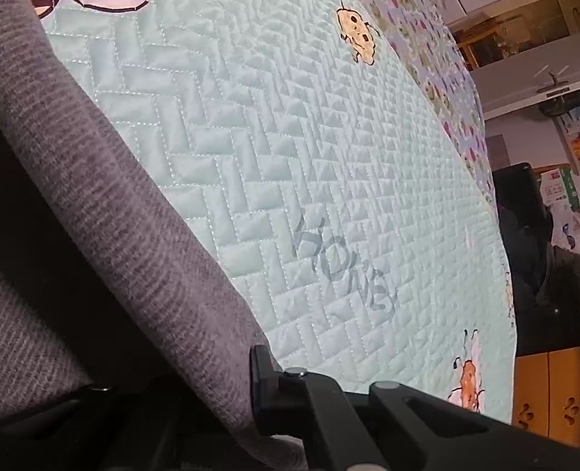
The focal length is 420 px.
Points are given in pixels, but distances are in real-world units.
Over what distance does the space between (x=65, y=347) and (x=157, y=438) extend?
0.174 ft

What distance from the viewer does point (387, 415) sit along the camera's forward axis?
0.270 ft

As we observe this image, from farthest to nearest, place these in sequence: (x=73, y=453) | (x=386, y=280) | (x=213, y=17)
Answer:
(x=386, y=280), (x=213, y=17), (x=73, y=453)

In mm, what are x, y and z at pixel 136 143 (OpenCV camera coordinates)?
(-64, -39, 165)

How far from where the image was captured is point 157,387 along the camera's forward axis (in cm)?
9.4

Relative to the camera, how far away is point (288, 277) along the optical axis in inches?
8.73

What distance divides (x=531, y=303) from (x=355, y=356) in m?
1.12

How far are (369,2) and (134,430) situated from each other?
60.9cm

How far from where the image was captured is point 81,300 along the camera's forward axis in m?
0.11

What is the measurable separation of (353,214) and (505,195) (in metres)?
1.39

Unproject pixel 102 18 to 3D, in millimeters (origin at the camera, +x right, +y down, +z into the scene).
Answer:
(-85, -104, 163)

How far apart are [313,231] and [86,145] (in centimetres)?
17.8

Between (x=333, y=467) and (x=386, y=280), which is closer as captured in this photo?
(x=333, y=467)

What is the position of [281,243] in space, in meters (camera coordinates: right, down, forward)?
(-0.005, 0.004, 0.224)

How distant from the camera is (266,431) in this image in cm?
9.7

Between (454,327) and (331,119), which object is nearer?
(331,119)

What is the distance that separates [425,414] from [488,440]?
0.79 inches

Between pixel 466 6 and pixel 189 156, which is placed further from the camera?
pixel 466 6

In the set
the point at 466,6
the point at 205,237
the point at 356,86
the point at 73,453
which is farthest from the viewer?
the point at 466,6

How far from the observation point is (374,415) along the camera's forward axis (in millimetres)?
88

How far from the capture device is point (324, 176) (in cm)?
28.0

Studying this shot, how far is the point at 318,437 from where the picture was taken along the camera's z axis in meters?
0.07

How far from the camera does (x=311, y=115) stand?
0.29m
